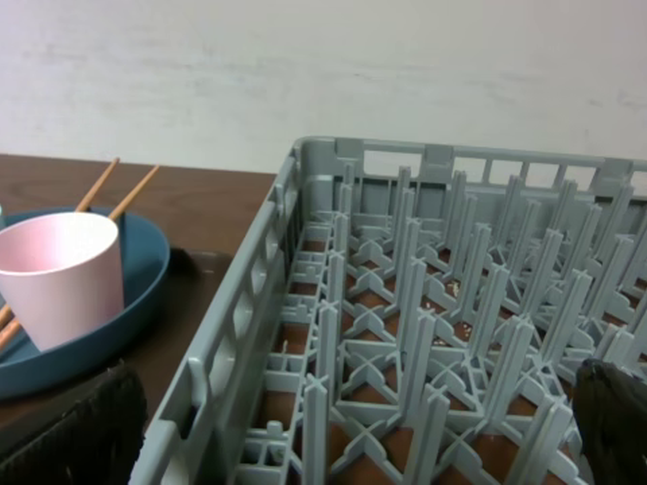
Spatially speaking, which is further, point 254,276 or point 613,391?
point 254,276

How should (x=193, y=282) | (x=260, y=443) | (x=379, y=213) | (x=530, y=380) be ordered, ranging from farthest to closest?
1. (x=379, y=213)
2. (x=193, y=282)
3. (x=530, y=380)
4. (x=260, y=443)

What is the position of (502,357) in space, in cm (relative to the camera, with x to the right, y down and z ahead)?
(10.4, 6.7, 24.8)

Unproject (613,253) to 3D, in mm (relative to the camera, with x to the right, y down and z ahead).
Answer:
(225, 9, 324)

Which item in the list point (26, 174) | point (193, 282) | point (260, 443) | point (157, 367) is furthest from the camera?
point (26, 174)

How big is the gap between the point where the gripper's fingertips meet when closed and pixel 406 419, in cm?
19.4

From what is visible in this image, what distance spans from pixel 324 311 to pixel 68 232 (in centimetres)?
20.0

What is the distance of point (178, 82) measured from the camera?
0.574 m

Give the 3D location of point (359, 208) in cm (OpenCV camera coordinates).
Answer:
(4.0, -3.8, 48.2)

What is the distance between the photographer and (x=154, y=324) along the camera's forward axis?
1.155ft

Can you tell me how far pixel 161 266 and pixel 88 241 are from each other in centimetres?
6.4

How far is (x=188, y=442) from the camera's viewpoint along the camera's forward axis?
0.182 m

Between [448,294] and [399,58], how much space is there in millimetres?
308

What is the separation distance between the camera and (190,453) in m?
0.182

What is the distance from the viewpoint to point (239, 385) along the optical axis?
243 mm

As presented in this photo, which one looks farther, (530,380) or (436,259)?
(436,259)

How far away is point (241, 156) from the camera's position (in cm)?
61.5

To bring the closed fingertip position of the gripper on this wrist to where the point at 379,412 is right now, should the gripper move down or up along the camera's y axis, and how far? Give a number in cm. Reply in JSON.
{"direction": "down", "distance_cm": 7.0}

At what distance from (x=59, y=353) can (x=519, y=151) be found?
0.430 metres

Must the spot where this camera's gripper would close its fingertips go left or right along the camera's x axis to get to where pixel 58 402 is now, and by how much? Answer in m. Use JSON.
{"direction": "left", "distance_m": 0.052}

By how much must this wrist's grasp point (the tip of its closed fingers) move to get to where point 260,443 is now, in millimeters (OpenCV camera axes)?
(-40, 79, 154)

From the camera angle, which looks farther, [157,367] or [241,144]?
[241,144]

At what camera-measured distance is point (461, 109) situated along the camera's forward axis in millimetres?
550

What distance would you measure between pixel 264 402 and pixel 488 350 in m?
0.162

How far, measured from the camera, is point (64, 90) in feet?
1.959

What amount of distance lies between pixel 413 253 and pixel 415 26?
1.100 feet

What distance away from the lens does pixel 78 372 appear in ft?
0.952
